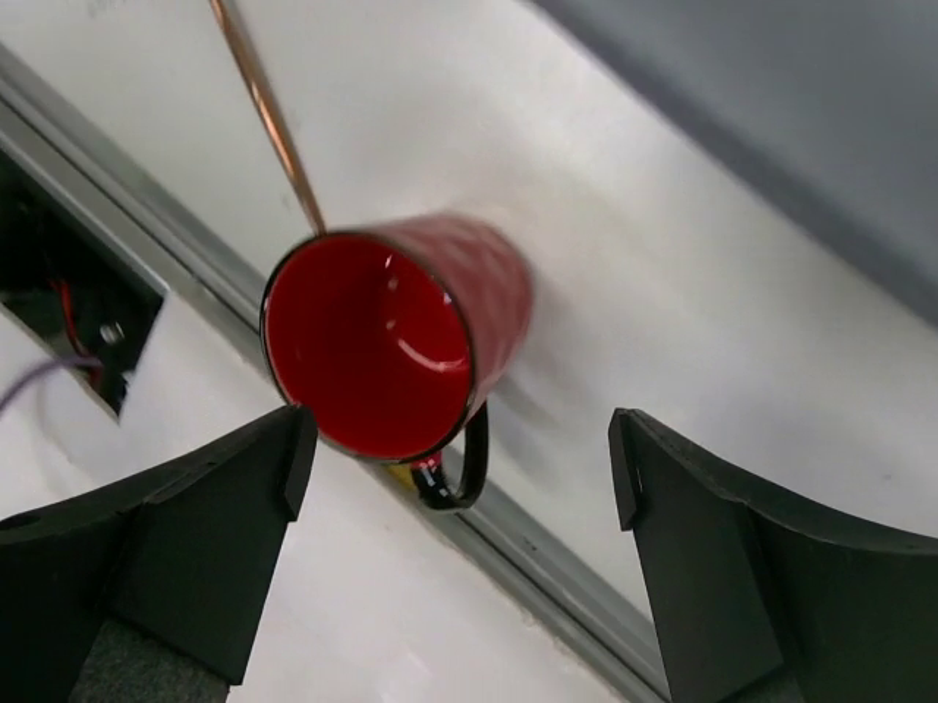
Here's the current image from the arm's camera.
How far left or right of the fingertips is the mug located at column 396, row 336? [centimeters]
=> Left 3.8 centimeters
How far is the metal rail located at column 559, row 586 displaced sideways from the gripper fingers? [centimeters]
=> Right 4.8 centimeters
In the direction the gripper is pointing, how far off is the mug located at column 396, row 336? [centimeters]
=> 10.8 centimeters
distance camera the metal rail located at column 559, row 586
[centimeters]
=> 31.5 centimeters
